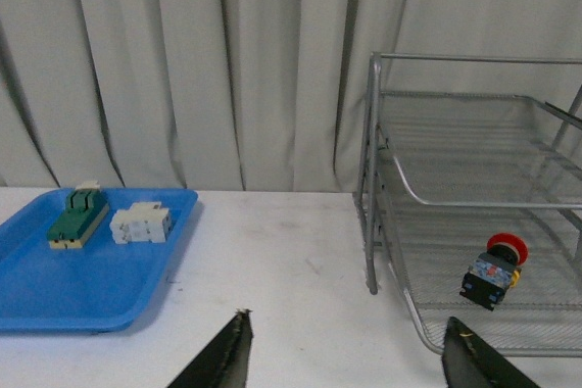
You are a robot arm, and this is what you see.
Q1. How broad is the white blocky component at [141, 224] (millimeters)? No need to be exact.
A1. around 84 millimetres

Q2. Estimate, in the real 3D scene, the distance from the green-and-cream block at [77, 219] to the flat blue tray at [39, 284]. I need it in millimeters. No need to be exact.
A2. around 122 millimetres

